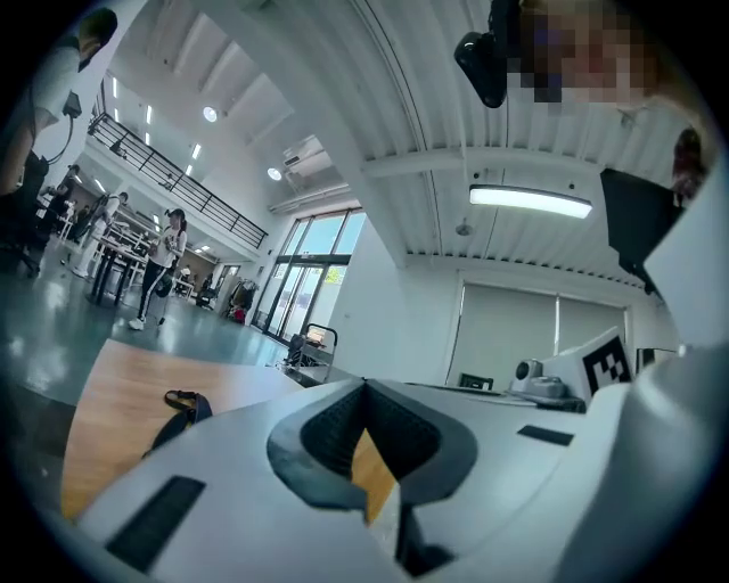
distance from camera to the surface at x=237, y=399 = 22.7in
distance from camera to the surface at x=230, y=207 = 188.2in
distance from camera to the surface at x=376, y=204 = 78.2in
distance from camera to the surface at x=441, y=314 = 108.1in
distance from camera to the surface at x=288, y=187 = 225.0in
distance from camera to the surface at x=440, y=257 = 116.6in
